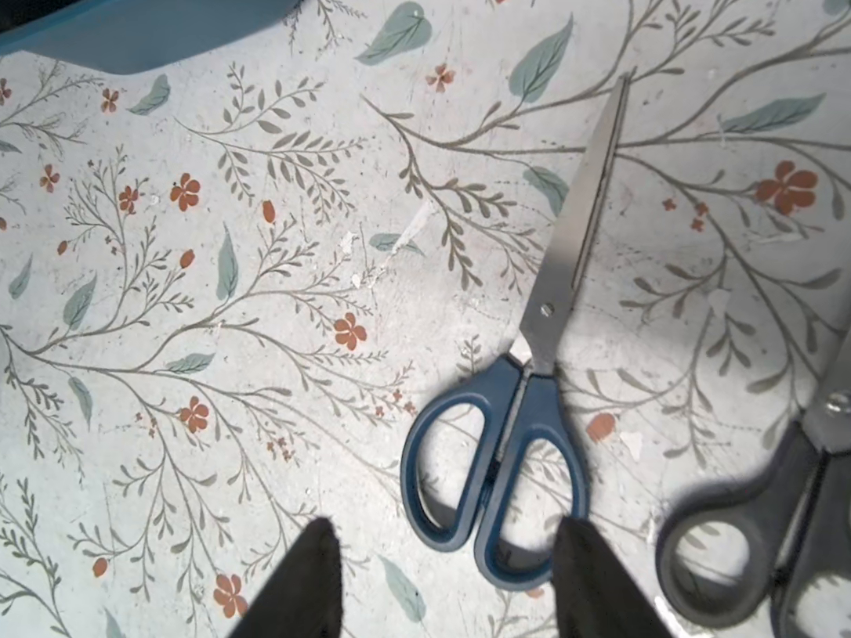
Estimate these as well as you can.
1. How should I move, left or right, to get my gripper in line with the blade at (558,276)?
Right, that's it.
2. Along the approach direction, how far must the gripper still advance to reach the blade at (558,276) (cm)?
9.8 cm along the approach axis.
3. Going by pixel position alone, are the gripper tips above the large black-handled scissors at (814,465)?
No.
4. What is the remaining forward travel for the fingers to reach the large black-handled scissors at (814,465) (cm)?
Looks like 5.1 cm.
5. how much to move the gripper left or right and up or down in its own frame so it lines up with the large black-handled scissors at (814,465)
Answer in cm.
Move the gripper 10.6 cm to the right and 3.6 cm down.
